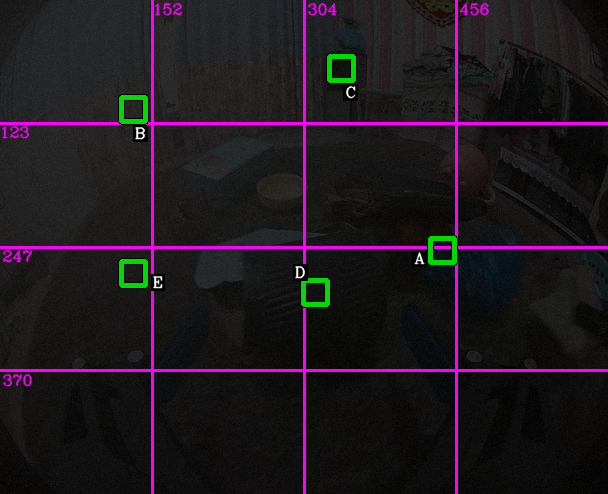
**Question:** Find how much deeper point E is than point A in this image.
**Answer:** 1.1 inches

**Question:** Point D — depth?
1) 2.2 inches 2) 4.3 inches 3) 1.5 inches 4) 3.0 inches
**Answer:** 2

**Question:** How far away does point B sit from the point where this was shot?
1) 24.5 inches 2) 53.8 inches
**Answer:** 2

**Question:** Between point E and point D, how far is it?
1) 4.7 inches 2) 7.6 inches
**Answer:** 2

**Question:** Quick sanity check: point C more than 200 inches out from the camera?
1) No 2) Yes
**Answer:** 1

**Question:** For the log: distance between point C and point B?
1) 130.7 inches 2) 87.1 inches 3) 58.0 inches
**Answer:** 2

